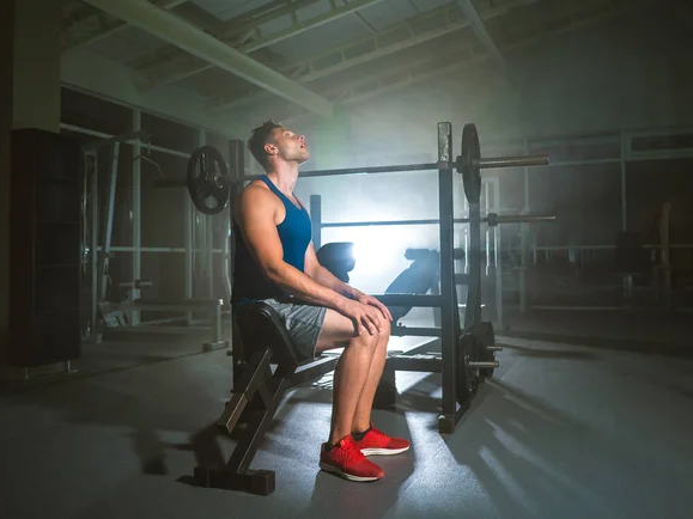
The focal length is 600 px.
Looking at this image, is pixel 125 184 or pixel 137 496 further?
pixel 125 184

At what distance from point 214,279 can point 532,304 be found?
422cm

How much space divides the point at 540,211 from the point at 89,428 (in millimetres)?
7460

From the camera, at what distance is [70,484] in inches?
65.7

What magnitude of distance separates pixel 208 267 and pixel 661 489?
16.6 feet

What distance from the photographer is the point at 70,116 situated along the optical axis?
5781 mm

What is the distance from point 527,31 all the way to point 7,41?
253 inches

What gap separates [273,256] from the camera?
1.73 meters

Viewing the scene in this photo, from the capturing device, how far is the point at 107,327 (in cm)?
501

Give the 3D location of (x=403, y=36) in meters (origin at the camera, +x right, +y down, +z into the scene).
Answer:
(0.67, -2.60, 7.02)

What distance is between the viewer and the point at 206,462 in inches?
73.9

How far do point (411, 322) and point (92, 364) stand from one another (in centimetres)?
339

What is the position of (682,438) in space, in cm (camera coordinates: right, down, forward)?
(115, 61, 206)

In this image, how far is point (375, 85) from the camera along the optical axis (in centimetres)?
836

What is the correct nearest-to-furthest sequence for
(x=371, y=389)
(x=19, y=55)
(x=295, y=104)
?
(x=371, y=389), (x=19, y=55), (x=295, y=104)

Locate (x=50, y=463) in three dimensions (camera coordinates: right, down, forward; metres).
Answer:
(-0.92, 0.63, 1.87)

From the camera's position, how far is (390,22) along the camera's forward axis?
6.65 m

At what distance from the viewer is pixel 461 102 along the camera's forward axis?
829cm

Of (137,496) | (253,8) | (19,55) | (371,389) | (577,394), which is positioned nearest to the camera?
(137,496)

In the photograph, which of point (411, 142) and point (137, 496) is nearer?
point (137, 496)

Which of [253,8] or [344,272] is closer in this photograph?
[344,272]

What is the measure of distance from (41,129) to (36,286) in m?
0.87

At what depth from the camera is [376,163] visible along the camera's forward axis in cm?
899
